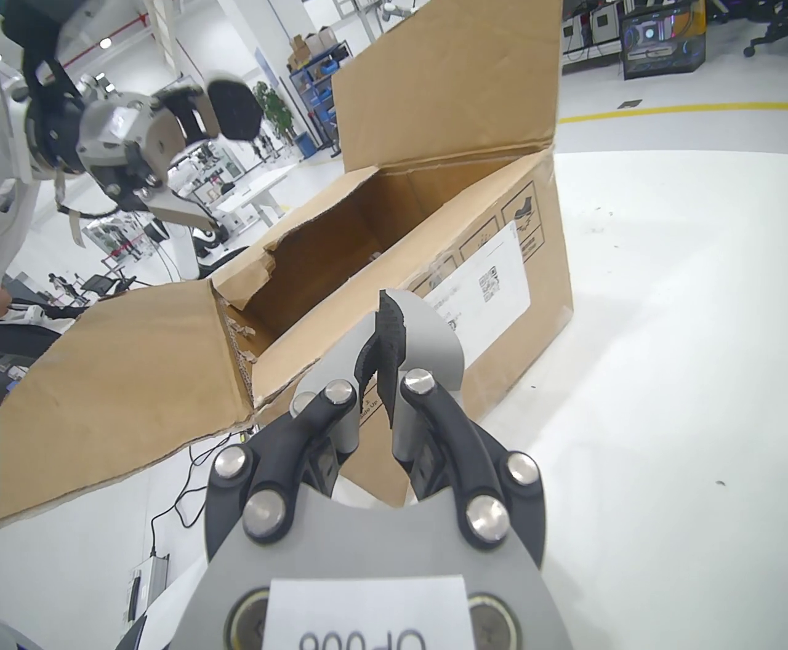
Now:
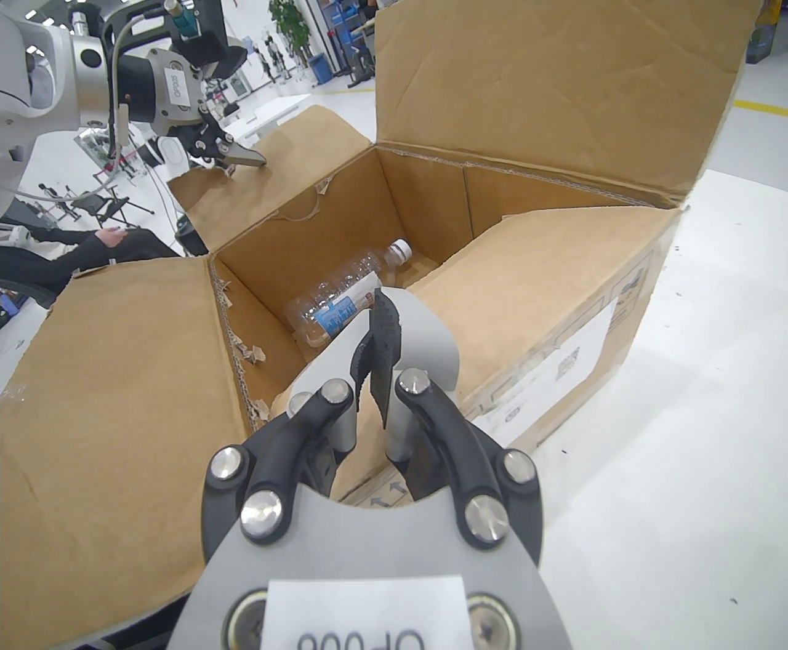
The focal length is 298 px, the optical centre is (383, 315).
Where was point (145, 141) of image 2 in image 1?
[150, 221]
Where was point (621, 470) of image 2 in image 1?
[584, 393]
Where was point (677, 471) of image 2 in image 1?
[634, 383]
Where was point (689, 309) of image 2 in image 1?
[625, 257]
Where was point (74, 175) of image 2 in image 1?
[83, 263]
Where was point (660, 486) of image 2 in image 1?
[621, 398]
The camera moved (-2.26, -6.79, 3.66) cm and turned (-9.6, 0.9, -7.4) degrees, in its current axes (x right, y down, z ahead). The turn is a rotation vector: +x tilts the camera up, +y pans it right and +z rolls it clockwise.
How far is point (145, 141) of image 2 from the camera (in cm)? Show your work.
Match in image 1: (150, 221)
Lens distortion: too large to triangulate
Estimated depth ≈ 172.2 cm
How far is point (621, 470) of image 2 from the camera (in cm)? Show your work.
Match in image 1: (584, 393)
Lens distortion: too large to triangulate
Estimated depth ≈ 19.7 cm
